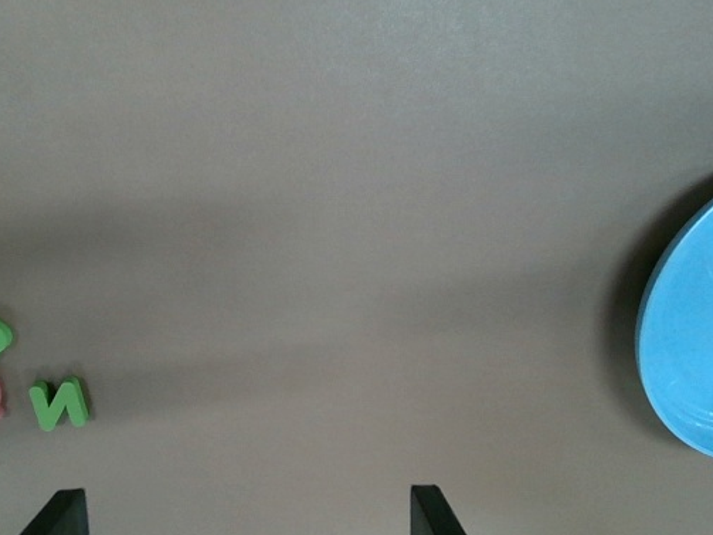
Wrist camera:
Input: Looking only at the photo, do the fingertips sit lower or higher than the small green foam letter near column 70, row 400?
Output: Lower.
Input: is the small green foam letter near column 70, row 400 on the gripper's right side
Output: No.
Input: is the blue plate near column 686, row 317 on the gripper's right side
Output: Yes.
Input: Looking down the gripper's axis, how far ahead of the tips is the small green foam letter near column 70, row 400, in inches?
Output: 6.9 in.
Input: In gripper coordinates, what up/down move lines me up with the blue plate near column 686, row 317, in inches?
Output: Up 1.1 in.
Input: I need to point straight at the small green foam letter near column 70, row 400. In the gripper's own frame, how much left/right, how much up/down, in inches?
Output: Left 4.8 in, then down 1.0 in.
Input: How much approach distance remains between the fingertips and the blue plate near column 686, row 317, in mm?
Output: 174 mm.
